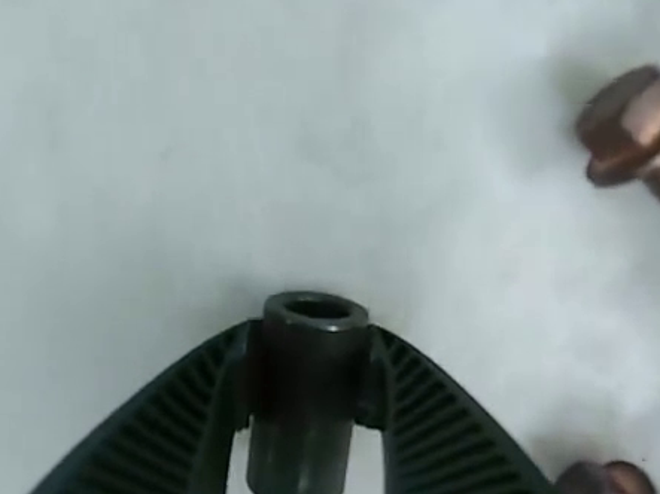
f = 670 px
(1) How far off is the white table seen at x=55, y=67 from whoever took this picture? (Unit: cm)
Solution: 11.9 cm
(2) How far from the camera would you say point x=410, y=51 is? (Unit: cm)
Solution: 11.5 cm
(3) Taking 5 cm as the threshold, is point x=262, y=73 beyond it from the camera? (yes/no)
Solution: Yes
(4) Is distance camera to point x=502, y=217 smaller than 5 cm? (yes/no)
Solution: No
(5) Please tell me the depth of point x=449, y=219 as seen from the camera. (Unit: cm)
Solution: 12.1 cm
